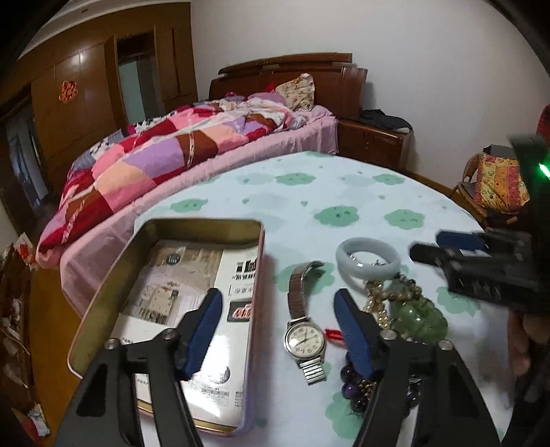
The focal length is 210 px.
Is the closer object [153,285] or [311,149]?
[153,285]

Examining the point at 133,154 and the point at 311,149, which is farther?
the point at 311,149

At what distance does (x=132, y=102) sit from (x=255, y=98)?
2947 millimetres

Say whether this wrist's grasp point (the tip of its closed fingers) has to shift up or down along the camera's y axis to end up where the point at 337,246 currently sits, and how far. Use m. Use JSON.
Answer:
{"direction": "up", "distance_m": 0.024}

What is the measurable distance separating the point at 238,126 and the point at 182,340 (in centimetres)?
120.2

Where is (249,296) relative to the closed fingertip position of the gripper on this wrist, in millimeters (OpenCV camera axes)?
(-27, 23, 67)

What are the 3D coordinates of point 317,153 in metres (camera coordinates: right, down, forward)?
(0.091, -0.190, 0.450)

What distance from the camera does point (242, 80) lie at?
1914 millimetres

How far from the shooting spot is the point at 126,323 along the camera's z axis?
0.162m

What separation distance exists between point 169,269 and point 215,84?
293.4 cm

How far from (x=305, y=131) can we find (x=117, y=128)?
2.725 meters

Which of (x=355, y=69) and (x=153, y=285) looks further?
(x=355, y=69)

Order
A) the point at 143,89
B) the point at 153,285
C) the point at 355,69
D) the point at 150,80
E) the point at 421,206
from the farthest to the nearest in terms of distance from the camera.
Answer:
the point at 143,89
the point at 150,80
the point at 355,69
the point at 421,206
the point at 153,285

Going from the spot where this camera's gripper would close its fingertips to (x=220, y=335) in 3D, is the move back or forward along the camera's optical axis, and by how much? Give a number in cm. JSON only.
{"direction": "forward", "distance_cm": 3.8}

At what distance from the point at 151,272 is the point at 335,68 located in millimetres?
1929

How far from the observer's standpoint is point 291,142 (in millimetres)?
1158

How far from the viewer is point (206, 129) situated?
0.954 meters

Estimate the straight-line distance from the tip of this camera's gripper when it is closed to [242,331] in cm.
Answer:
6.9

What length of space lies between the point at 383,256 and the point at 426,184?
1855 millimetres

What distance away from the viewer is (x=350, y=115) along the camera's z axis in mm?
1433

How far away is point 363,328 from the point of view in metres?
0.078

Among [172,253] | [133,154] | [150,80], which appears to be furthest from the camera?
[150,80]

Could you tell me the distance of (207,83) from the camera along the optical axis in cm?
252.5

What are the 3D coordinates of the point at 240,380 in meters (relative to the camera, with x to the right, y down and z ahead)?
(-0.029, 0.112, 0.136)

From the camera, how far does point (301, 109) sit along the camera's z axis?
56.72 inches

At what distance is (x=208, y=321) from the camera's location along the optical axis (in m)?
0.091

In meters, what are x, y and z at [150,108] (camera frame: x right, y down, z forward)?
(-2.111, -2.148, 2.570)
